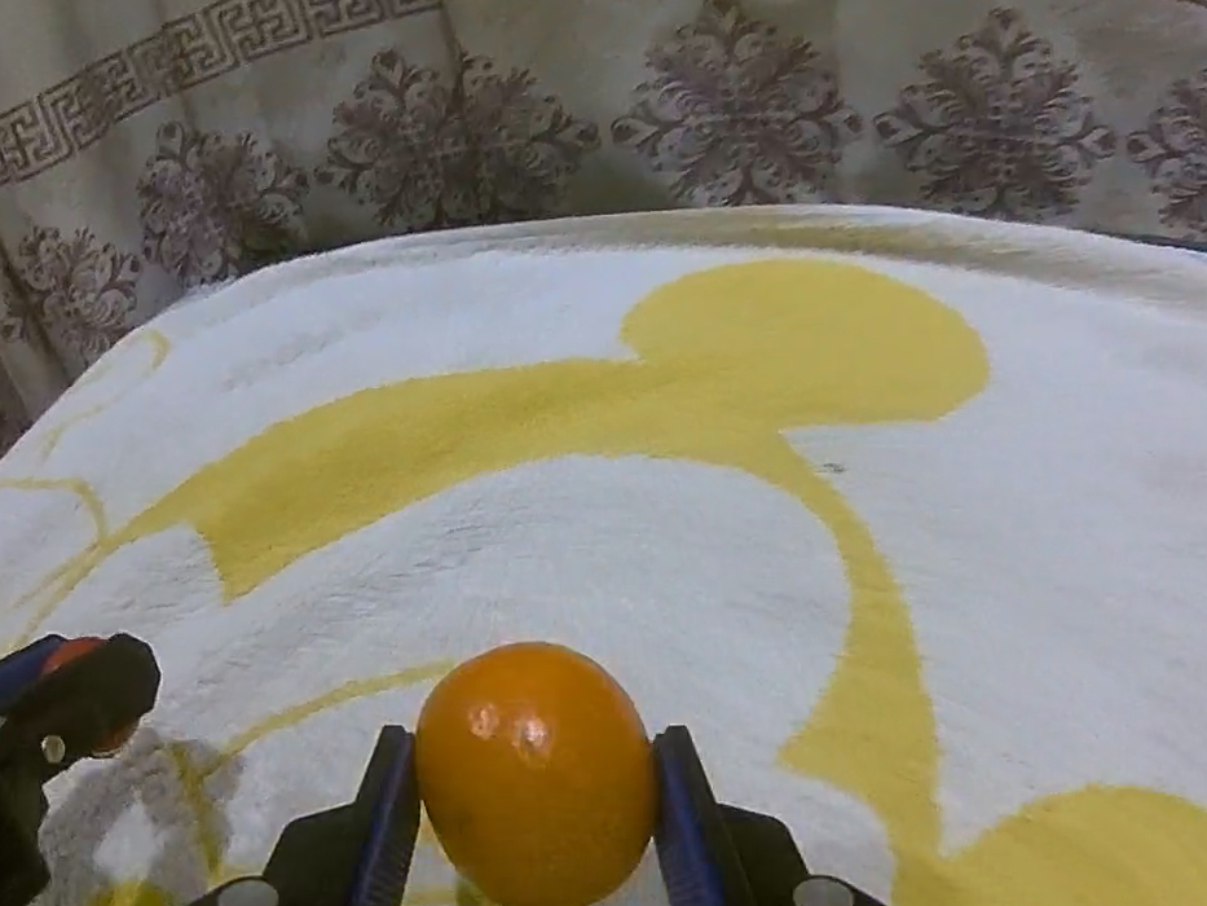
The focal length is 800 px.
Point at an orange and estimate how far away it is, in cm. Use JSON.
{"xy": [533, 752], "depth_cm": 10.6}
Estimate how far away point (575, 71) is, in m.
0.38
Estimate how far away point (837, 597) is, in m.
0.21
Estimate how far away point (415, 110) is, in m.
0.44
